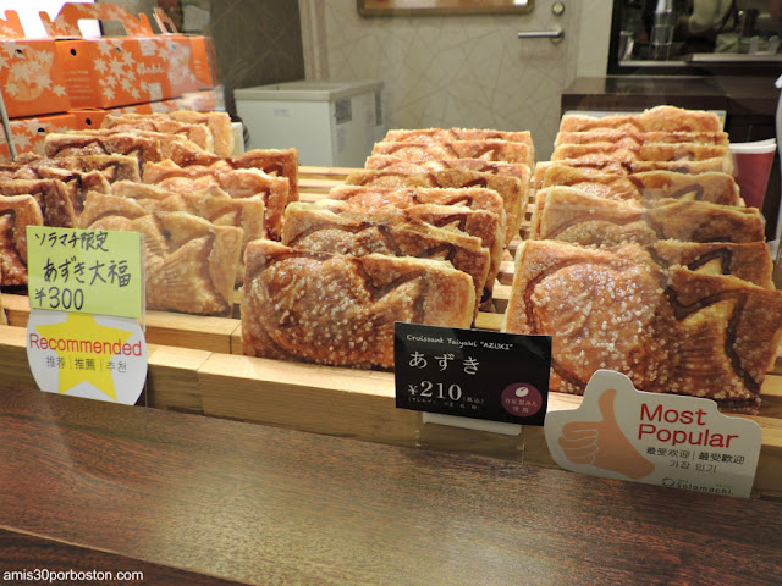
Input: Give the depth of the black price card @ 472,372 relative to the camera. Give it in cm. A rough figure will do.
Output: 48 cm
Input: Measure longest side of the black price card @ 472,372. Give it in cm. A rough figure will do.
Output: 9 cm
